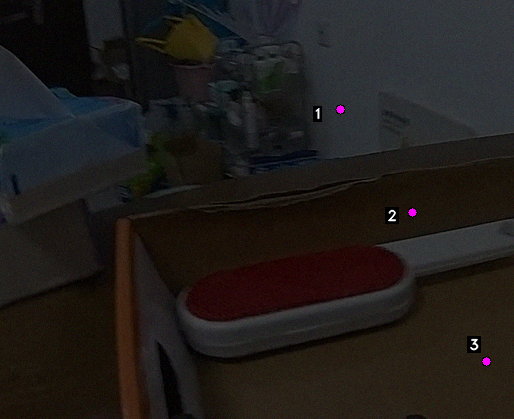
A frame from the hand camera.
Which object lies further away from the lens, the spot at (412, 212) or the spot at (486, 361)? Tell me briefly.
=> The spot at (412, 212) is deeper.
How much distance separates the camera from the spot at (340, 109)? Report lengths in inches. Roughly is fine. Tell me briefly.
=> That's 70 inches.
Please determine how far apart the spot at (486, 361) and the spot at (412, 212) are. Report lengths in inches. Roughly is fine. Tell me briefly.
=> roughly 4 inches
